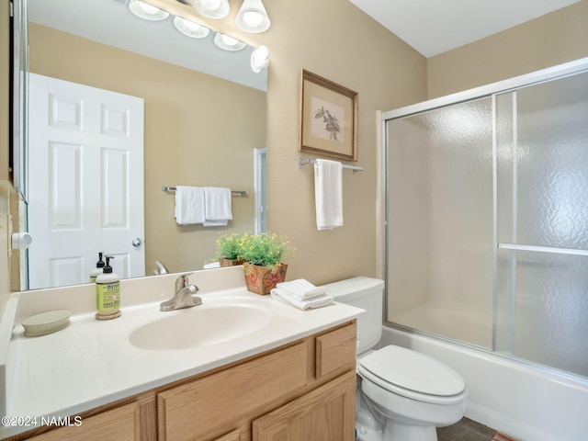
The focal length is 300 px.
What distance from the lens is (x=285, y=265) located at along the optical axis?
1.26 meters

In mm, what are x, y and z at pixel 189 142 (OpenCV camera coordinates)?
(-429, -319, 1227)

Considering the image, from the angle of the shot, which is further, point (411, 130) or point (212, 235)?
point (411, 130)

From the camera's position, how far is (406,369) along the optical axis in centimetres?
134

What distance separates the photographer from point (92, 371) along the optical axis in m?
0.62

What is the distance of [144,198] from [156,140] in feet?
0.76

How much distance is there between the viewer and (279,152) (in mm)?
1488

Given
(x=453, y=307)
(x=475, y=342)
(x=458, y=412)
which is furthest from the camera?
(x=453, y=307)

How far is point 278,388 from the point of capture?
2.63ft

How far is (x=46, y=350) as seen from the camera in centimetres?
71

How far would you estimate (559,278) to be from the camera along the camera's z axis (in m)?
1.69

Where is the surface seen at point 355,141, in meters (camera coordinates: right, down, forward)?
(0.38, -0.50, 1.86)

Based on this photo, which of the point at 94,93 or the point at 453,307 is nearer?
the point at 94,93

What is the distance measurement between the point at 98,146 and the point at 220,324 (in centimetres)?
74

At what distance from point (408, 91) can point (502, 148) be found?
0.90m

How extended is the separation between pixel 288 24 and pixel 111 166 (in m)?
1.14

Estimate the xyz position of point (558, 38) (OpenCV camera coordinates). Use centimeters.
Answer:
(172, -119, 195)

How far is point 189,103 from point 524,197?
1851 millimetres

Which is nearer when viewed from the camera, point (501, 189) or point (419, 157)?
point (501, 189)

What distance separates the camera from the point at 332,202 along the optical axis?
1.62m

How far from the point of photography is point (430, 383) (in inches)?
48.6

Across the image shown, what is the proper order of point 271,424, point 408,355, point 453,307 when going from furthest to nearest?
1. point 453,307
2. point 408,355
3. point 271,424

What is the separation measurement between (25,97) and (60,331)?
687 millimetres
